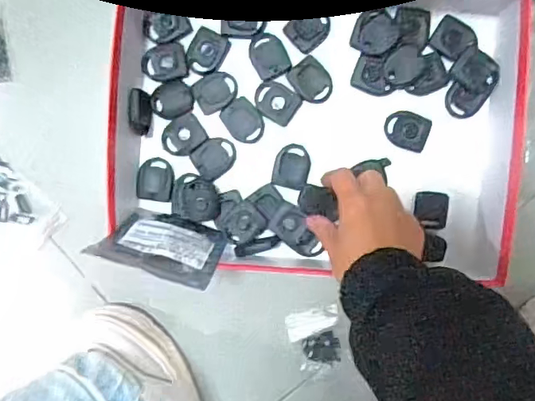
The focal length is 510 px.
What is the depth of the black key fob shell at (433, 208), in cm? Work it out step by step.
Edges: (431, 191), (431, 229)
Real size ≈ 3.4 cm
Apparent size = 229 - 191 = 38 px
Distance = focal length * real size / apparent size = 510 * 3.4 / 38 = 45.6 cm
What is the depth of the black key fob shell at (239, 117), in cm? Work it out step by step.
Edges: (228, 104), (259, 139)
Real size ≈ 4.1 cm
Apparent size = sqrt((259 - 228)^2 + (139 - 104)^2) = 47 px
Distance = focal length * real size / apparent size = 510 * 4.1 / 47 = 44.5 cm
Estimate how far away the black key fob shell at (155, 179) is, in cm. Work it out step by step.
Edges: (156, 157), (156, 201)
Real size ≈ 3.9 cm
Apparent size = 201 - 157 = 44 px
Distance = focal length * real size / apparent size = 510 * 3.9 / 44 = 45.2 cm
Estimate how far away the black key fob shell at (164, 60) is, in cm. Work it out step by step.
Edges: (141, 62), (186, 62)
Real size ≈ 4.0 cm
Apparent size = 186 - 141 = 45 px
Distance = focal length * real size / apparent size = 510 * 4.0 / 45 = 45.3 cm
